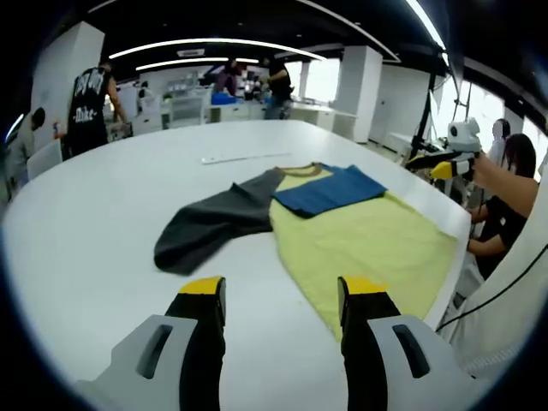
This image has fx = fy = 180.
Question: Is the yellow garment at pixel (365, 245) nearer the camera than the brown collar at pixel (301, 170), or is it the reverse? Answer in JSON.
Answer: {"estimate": "yellow garment"}

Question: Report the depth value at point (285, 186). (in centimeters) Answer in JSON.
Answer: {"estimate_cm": 38.6}

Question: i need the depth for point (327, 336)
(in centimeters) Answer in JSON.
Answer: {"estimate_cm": 14.8}

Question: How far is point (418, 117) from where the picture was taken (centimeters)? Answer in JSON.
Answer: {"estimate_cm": 314.3}

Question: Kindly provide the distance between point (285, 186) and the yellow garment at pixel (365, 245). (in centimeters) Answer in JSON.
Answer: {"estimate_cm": 20.3}

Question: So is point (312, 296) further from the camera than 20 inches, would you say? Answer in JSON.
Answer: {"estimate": false}

